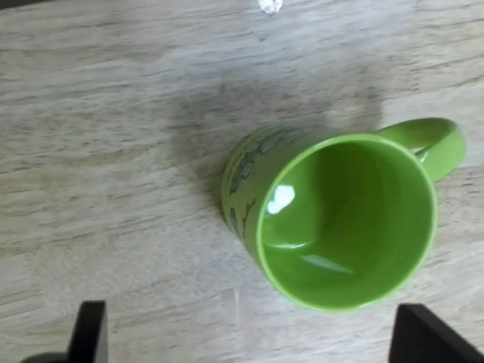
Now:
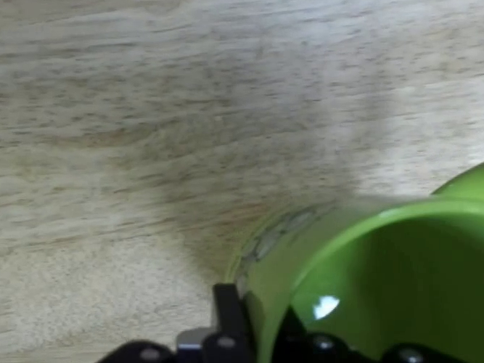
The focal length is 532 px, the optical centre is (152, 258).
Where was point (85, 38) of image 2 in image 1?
[90, 82]
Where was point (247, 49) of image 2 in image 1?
[213, 86]
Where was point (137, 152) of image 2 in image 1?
[133, 167]
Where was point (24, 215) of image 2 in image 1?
[48, 219]
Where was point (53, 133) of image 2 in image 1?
[68, 156]
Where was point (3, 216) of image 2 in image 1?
[31, 221]
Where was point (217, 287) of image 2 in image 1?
moved
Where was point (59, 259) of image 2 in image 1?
[76, 251]
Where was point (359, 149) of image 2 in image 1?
hidden
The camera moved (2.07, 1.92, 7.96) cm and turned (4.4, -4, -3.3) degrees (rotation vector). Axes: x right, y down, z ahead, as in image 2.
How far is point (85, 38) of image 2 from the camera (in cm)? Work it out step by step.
In image 1: (90, 82)
Lens distortion: small
With the camera's turn undone = (90, 82) rotated by (-4.4, 4, 3.3) degrees = (137, 125)
Shift in y = 125 - 38 = 87 px
Pixels from centre = 125 - 258 = -133 px
Depth = (focal length * move down - pixels from centre * move ahead) / shift = (532 * 1.92 - (-133) * 7.96) / 87 = (1021.44 - (-1058.68)) / 87 = 2080.12 / 87 = 23.9 cm
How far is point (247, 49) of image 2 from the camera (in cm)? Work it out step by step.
In image 1: (213, 86)
Lens distortion: small
With the camera's turn undone = (213, 86) rotated by (-4.4, 4, 3.3) degrees = (258, 133)
Shift in y = 133 - 49 = 84 px
Pixels from centre = 133 - 258 = -125 px
Depth = (focal length * move down - pixels from centre * move ahead) / shift = (532 * 1.92 - (-125) * 7.96) / 84 = (1021.44 - (-995)) / 84 = 2016.44 / 84 = 24.0 cm
